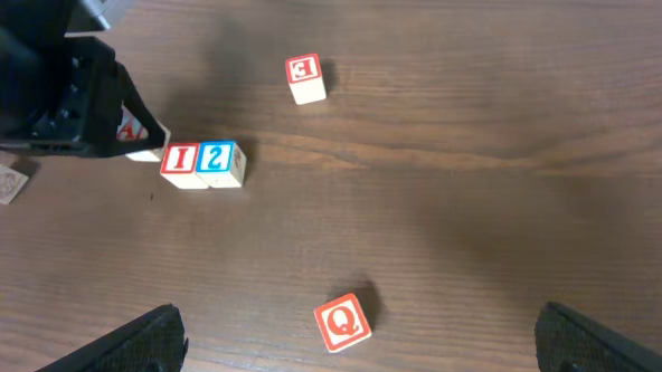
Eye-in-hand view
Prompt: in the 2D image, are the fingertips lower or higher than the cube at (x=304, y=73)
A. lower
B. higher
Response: A

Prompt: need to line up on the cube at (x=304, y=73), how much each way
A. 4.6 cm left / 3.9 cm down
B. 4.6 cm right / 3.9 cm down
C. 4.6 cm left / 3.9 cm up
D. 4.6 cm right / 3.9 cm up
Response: C

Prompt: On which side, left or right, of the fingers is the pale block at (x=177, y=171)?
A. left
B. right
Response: A

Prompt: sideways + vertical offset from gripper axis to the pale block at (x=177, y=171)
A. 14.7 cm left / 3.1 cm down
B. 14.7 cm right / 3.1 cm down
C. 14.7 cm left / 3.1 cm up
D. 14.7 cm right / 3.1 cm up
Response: A

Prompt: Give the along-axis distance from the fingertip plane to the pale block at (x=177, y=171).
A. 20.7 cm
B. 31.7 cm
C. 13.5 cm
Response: A

